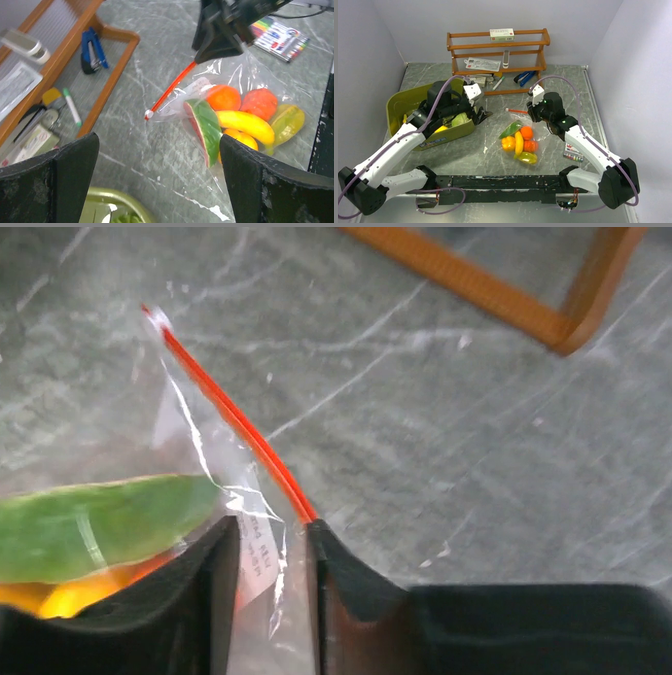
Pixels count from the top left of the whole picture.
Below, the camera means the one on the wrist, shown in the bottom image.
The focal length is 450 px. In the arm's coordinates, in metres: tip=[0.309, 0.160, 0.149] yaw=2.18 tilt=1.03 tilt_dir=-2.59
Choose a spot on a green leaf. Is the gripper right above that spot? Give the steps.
Green leaf: at (71, 526)
Where the gripper would land: (262, 534)
Error right in the picture ≈ -0.089 m
Error up in the picture ≈ 0.002 m
Picture right, in the arm's axes = (cos(yaw), sin(yaw)) = (cos(2.18), sin(2.18)) = (-0.572, 0.820)
Picture up, in the arm's axes = (-sin(yaw), cos(yaw)) = (-0.820, -0.572)
Move = error right × picture right + error up × picture up = -0.089 × (-0.572, 0.820) + 0.002 × (-0.820, -0.572) = (0.049, -0.074) m
Target = tip + move = (0.309, 0.160) + (0.049, -0.074) = (0.358, 0.086) m
Distance to move = √(0.049² + (-0.074)²) = 0.089 m
Lined up (within 0.02 m)? 0.089 ≥ 0.02, so no
